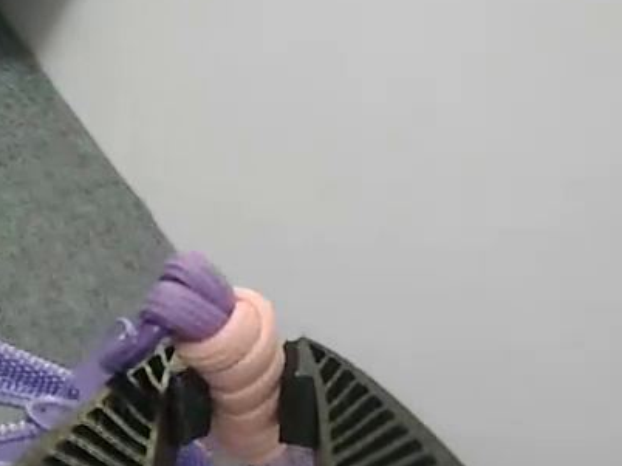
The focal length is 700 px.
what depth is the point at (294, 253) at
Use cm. Around 57 cm.
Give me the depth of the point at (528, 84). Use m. Around 0.45 m.
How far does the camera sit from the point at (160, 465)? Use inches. Around 4 in.
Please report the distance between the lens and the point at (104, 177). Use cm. Around 63 cm.
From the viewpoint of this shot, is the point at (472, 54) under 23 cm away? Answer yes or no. No.
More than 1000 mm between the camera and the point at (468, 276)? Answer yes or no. No.
